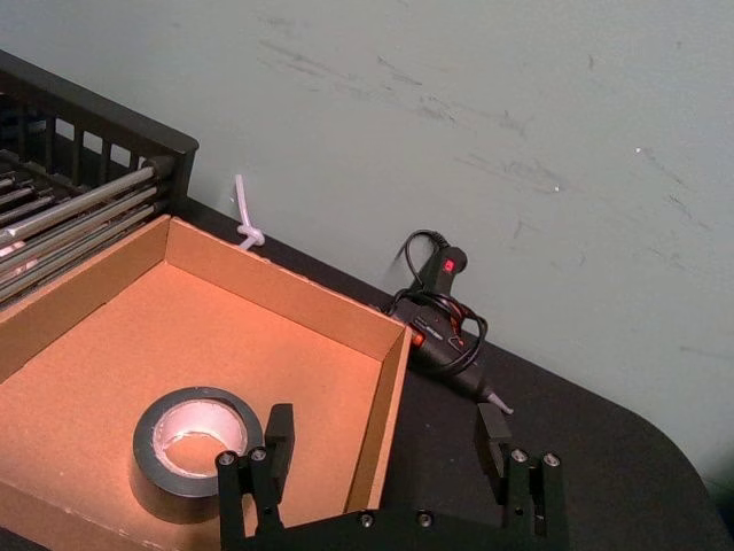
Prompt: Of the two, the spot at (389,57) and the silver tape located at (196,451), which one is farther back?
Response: The spot at (389,57).

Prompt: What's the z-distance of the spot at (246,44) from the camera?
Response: 37.4 centimetres.

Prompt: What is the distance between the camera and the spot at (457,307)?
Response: 36.1 centimetres.

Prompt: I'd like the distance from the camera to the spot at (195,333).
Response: 30.3 centimetres.

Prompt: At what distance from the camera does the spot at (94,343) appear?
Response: 26.6 centimetres.

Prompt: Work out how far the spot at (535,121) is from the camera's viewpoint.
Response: 34.9 centimetres.

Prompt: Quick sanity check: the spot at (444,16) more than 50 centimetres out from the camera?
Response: Nope.

